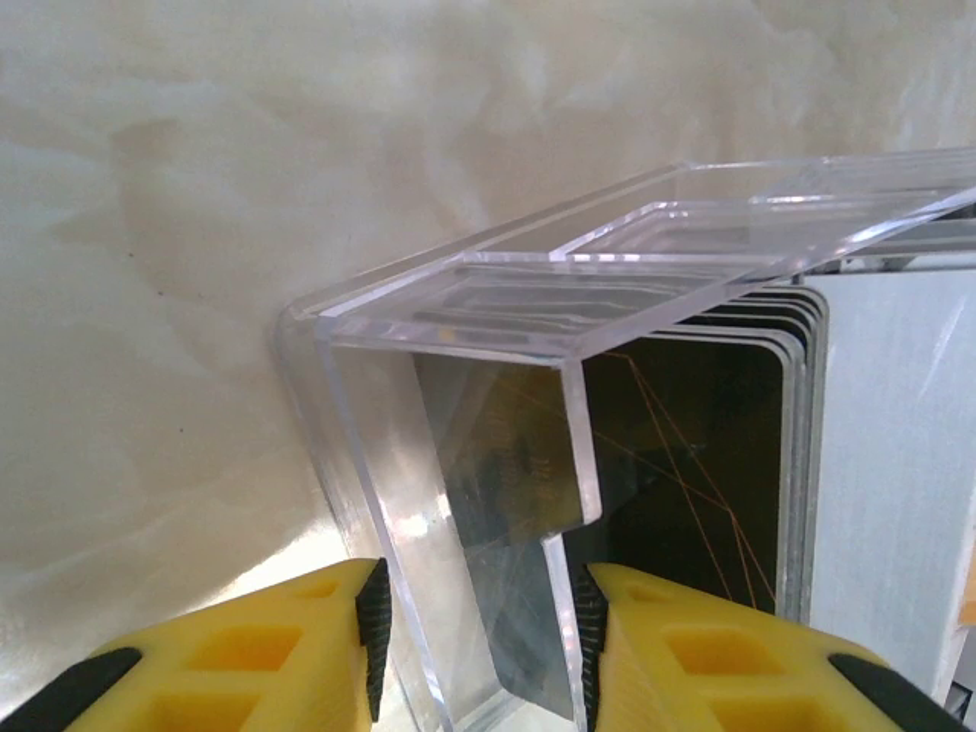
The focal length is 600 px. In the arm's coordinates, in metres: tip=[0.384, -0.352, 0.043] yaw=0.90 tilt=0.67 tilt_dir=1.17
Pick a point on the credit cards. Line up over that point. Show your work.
Credit cards: at (694, 459)
Where the gripper would land: (402, 523)
Gap right in the picture ≈ 0.016 m
Gap up in the picture ≈ 0.027 m
Picture right, in the arm's axes = (cos(yaw), sin(yaw)) = (cos(0.90), sin(0.90)) = (0.622, 0.783)
Picture up, in the arm's axes = (-sin(yaw), cos(yaw)) = (-0.783, 0.622)
Move = gap right × picture right + gap up × picture up = 0.016 × (0.622, 0.783) + 0.027 × (-0.783, 0.622) = (-0.011, 0.029) m
Target = tip + move = (0.384, -0.352) + (-0.011, 0.029) = (0.373, -0.323) m
Length of the move = √((-0.011)² + 0.029²) = 0.031 m
Lined up before the move (within 0.02 m)? 0.031 ≥ 0.02, so no
